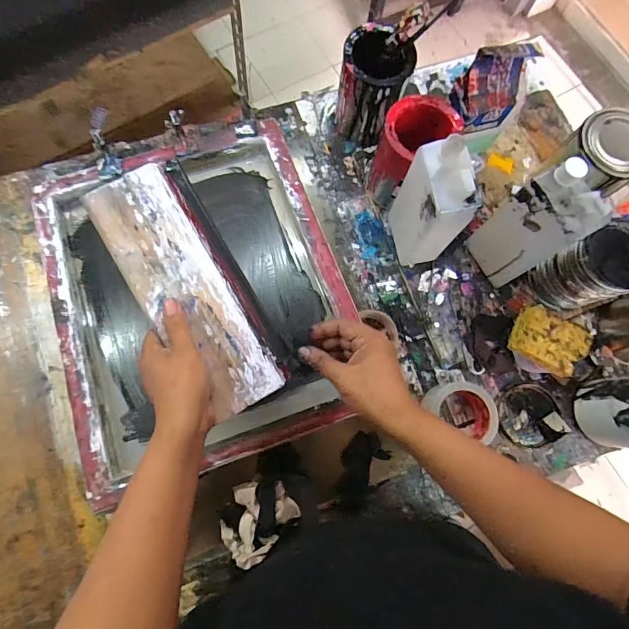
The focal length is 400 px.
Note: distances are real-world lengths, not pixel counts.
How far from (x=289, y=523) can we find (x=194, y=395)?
11.24 inches

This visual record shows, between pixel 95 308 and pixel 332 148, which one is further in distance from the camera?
pixel 332 148

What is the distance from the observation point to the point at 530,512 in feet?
1.132

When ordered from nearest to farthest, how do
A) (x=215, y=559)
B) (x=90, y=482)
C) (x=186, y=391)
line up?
1. (x=186, y=391)
2. (x=90, y=482)
3. (x=215, y=559)

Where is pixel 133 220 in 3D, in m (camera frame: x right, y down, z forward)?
(-0.208, -0.108, 0.456)

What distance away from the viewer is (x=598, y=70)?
1.777 m

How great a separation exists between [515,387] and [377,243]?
0.322 metres

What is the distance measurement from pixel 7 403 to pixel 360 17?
79.27 inches

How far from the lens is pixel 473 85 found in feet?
1.883

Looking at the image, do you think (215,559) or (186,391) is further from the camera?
(215,559)

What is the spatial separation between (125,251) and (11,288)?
0.339 meters

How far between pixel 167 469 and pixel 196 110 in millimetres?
1897

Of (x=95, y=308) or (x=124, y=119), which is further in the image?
(x=124, y=119)

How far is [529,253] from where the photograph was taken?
21.60 inches

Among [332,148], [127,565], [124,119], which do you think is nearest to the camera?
[127,565]

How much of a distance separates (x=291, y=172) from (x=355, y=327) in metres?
0.347

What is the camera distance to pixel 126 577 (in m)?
0.297

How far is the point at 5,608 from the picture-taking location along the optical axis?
0.541 meters

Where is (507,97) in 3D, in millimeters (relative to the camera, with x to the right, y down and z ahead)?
(281, -316, 579)

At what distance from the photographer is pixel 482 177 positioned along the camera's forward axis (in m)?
0.692

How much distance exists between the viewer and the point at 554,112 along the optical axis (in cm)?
73.3

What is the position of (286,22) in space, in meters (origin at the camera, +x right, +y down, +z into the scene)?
(-0.132, -1.357, 1.854)

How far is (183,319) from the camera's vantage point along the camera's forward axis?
42.8 cm
